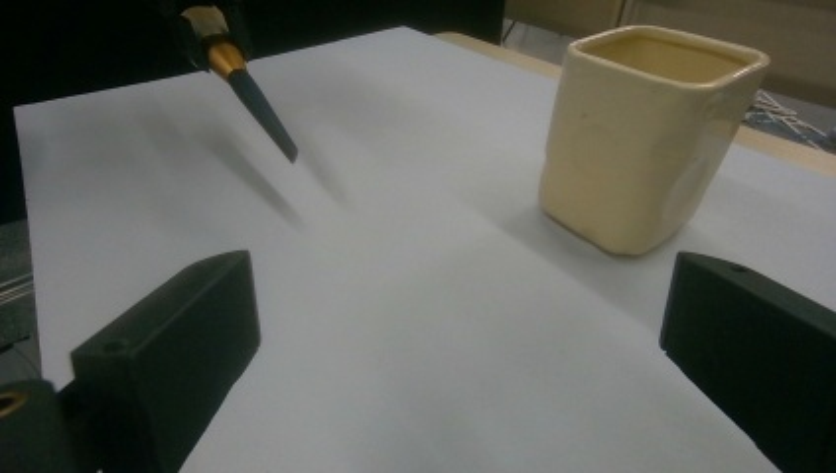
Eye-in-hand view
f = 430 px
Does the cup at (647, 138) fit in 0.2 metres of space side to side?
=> Yes
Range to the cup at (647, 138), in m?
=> I'd estimate 0.209 metres.
